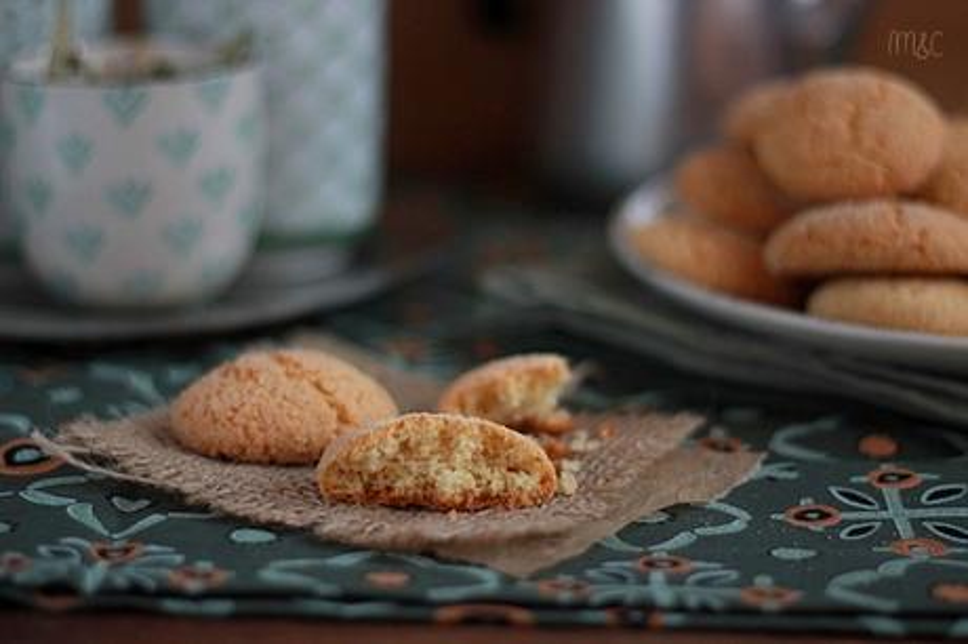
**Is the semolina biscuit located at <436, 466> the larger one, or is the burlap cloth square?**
the burlap cloth square

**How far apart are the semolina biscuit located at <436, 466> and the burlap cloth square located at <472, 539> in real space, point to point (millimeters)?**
31 mm

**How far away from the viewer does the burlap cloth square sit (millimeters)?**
567 mm

